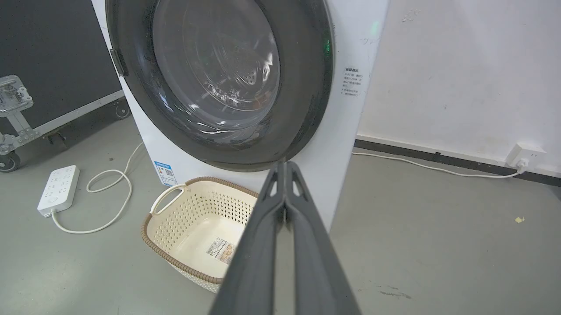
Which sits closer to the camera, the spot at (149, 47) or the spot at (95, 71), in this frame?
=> spot at (149, 47)
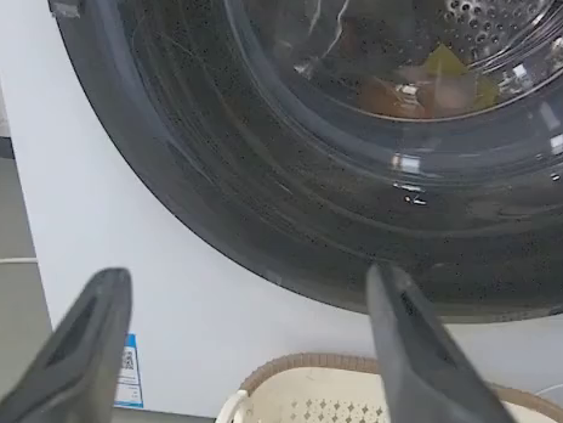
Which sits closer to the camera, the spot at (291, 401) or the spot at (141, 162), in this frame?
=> spot at (141, 162)
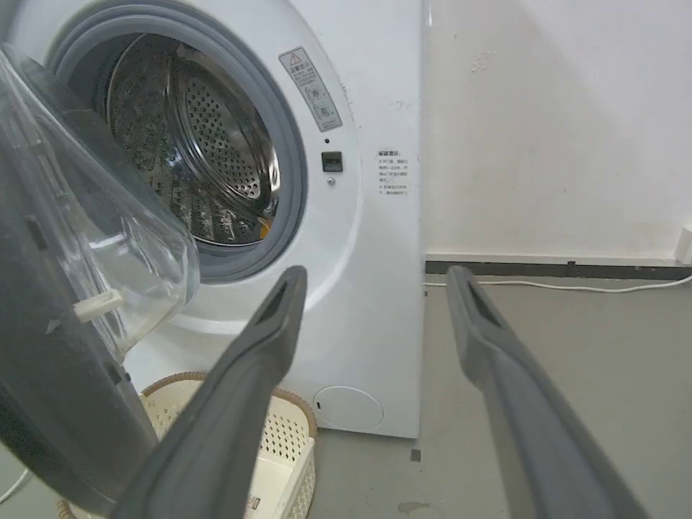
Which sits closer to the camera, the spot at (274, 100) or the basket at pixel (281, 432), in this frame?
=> spot at (274, 100)
